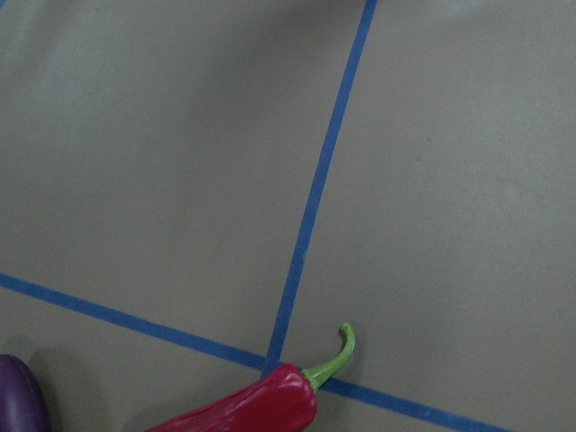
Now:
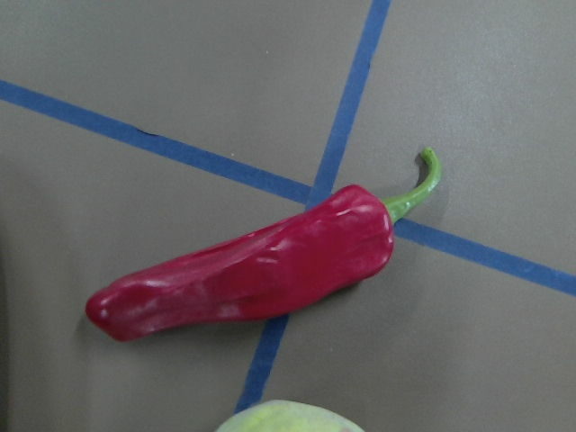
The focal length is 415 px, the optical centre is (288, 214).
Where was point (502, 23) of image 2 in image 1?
[399, 220]
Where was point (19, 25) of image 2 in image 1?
[70, 252]
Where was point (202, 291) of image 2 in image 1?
out of view
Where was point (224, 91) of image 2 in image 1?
[204, 289]
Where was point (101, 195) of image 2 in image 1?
[123, 372]
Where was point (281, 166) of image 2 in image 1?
[244, 343]
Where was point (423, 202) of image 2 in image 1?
[345, 365]
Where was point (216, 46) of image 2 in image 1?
[198, 256]
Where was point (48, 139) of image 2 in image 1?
[89, 333]
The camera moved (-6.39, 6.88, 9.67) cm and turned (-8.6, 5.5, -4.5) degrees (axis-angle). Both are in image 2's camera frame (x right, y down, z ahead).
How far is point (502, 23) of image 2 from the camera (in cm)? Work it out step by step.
Match in image 1: (399, 220)
Lens distortion: small
Corrected for the turn = (399, 220) rotated by (8.6, -5.5, 4.5) degrees = (360, 165)
Disparity in x = 360 - 502 = -142 px
Pixels from centre = 360 - 288 = 72 px
Depth = (focal length * move right - pixels from centre * move ahead) / disparity = (415 * (-6.39) - 72 * 9.67) / (-142) = (-2651.85 - 696.24) / (-142) = -3348.09 / (-142) = 23.6 cm
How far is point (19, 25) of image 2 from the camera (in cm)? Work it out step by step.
Match in image 1: (70, 252)
Lens distortion: small
Corrected for the turn = (70, 252) rotated by (8.6, -5.5, 4.5) degrees = (16, 170)
Disparity in y = 170 - 25 = 145 px
Pixels from centre = 170 - 214 = -44 px
Depth = (focal length * move down - pixels from centre * move ahead) / disparity = (415 * 6.88 - (-44) * 9.67) / 145 = (2855.2 - (-425.48)) / 145 = 3280.68 / 145 = 22.6 cm
